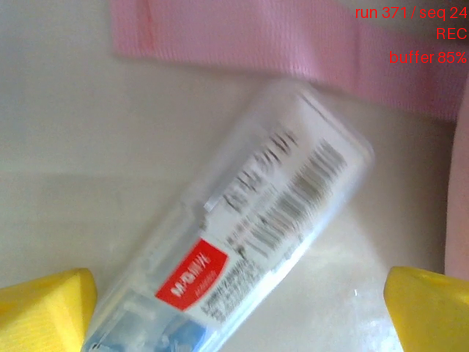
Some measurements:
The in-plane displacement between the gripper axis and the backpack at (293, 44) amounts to 2 centimeters right and 7 centimeters up.
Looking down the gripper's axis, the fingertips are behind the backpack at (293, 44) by 4 centimeters.
